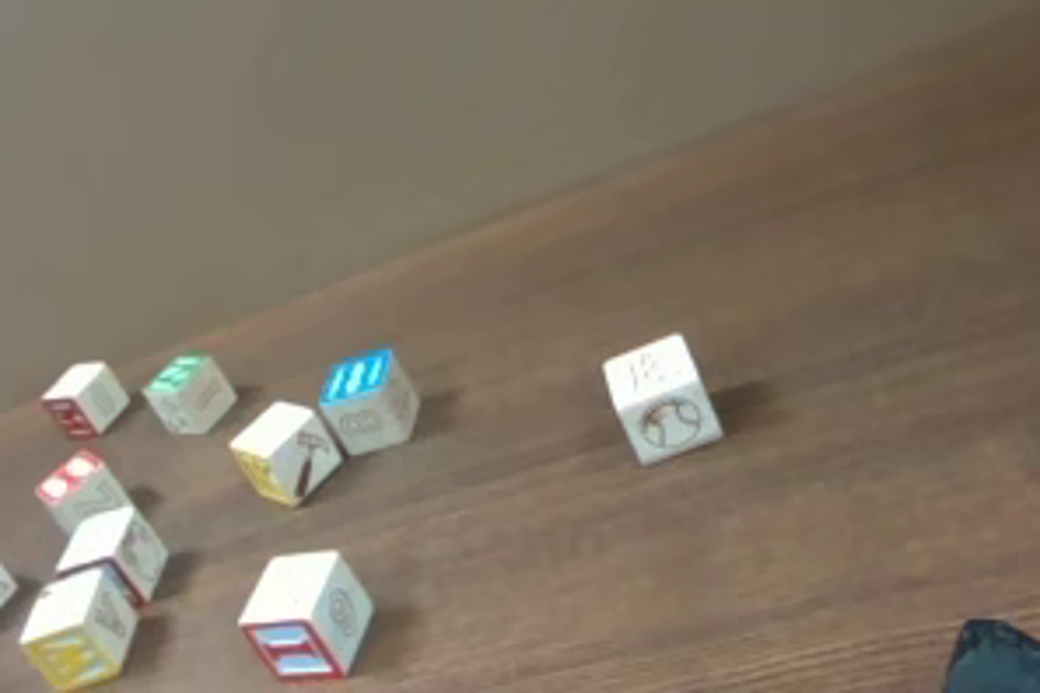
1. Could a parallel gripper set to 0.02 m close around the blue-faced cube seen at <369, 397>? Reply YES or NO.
NO.
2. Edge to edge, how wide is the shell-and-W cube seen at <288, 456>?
Just about 0.038 m.
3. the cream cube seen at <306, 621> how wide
0.038 m or so.
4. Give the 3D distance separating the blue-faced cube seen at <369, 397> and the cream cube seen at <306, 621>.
roughly 0.125 m
